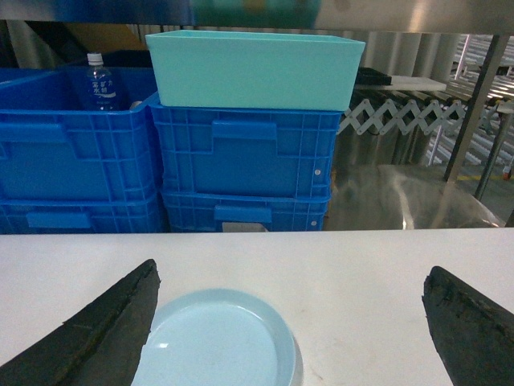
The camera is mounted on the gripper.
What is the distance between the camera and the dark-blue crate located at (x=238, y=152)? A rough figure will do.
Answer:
0.55 m
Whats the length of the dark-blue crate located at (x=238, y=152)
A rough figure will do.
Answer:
0.29 m
